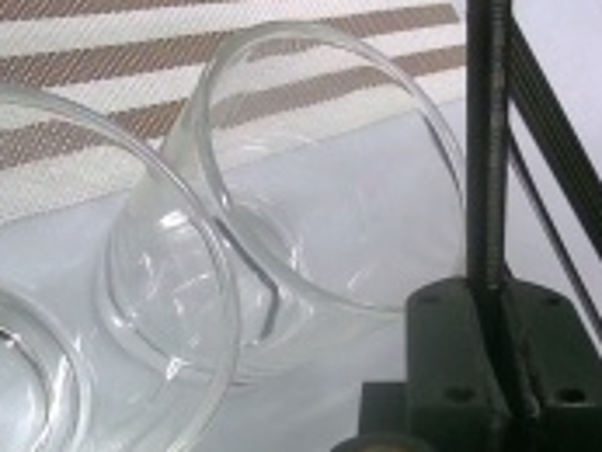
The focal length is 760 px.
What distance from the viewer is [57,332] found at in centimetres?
20.4

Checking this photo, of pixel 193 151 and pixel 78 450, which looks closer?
pixel 193 151

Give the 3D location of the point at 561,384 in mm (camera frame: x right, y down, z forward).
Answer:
(28, 17, 77)

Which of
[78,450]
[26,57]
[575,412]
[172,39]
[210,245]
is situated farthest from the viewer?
[172,39]

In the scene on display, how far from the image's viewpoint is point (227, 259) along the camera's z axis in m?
0.14

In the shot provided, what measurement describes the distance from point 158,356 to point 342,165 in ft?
0.28

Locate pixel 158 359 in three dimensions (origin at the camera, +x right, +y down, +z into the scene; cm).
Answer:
(-3.9, 3.8, 21.5)

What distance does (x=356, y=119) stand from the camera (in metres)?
0.22

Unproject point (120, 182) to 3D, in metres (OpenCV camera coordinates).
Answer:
(-0.053, -0.012, 0.237)

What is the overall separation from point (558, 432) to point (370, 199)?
6.93 inches

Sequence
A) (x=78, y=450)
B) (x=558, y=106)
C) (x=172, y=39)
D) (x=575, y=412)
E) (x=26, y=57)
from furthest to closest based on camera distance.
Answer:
(x=558, y=106), (x=172, y=39), (x=26, y=57), (x=78, y=450), (x=575, y=412)

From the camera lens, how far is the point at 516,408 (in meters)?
0.08

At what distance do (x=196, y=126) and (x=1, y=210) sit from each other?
85mm

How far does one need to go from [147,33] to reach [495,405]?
21.5 centimetres

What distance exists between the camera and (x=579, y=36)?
431mm

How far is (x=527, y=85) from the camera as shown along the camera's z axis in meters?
0.37

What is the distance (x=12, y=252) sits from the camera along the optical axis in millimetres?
211

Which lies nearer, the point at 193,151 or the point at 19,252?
the point at 193,151

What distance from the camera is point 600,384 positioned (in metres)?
0.08

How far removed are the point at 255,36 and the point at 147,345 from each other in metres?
0.09

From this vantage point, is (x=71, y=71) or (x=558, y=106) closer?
(x=71, y=71)

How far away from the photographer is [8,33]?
0.24 metres

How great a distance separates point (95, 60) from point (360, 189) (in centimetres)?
9.1
